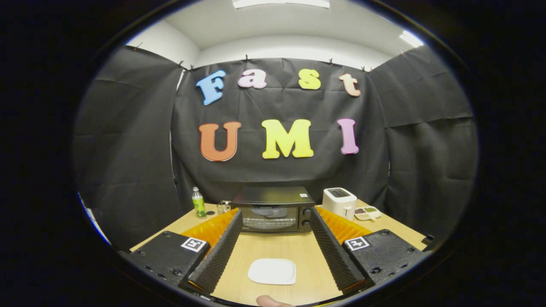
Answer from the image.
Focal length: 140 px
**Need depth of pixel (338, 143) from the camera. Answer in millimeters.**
933mm

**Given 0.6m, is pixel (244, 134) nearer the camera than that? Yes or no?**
no

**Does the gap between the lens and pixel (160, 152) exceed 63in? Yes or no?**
no

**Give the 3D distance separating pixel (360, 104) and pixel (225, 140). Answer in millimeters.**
1129mm

